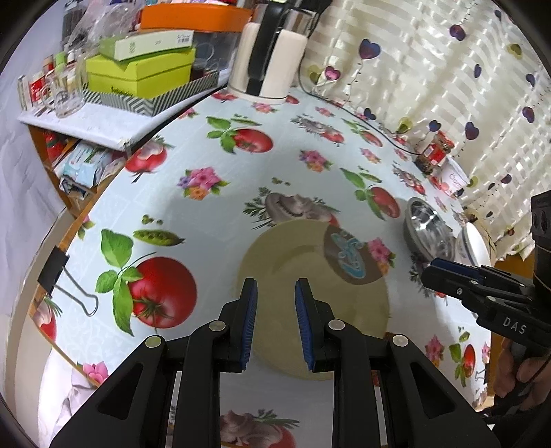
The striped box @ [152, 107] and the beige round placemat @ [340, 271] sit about 37.2cm from each other.
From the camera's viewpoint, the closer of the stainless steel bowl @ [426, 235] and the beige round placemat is the beige round placemat.
